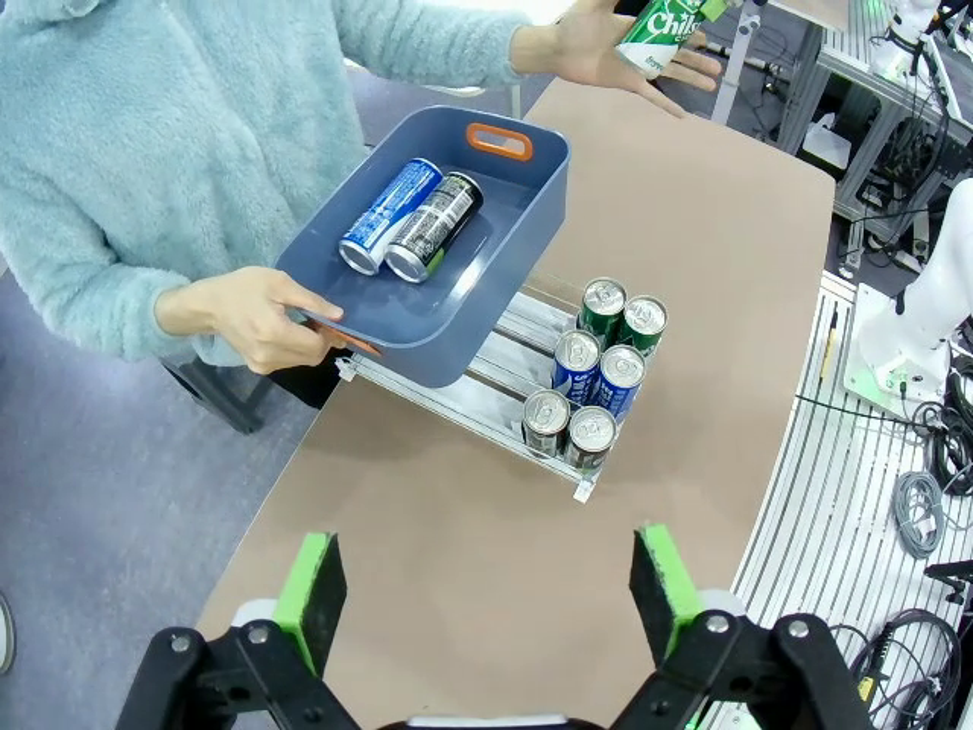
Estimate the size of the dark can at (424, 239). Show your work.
True size: about 12.6 cm
Edges: (398, 276), (470, 179)
Apparent size = sqrt((470 - 398)^2 + (276 - 179)^2) = 121 px
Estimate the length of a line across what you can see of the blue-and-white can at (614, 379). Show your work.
True size: about 4.5 cm
Edges: (600, 373), (637, 390)
Apparent size = sqrt((637 - 600)^2 + (390 - 373)^2) = 41 px
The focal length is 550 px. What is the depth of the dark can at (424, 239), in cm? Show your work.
Distance from the camera = focal length * true size / apparent size = 550 * 12.6 / 121 = 57.3 cm
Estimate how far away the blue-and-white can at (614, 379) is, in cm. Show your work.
Distance from the camera = focal length * true size / apparent size = 550 * 4.5 / 41 = 60.4 cm
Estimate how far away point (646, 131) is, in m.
0.92
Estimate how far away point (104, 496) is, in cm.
161.2
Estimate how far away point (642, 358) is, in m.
0.59
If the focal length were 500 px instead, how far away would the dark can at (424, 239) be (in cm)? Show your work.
Distance from the camera = focal length * true size / apparent size = 500 * 12.6 / 121 = 52.1 cm
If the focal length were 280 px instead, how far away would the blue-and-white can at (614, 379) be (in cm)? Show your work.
Distance from the camera = focal length * true size / apparent size = 280 * 4.5 / 41 = 30.7 cm
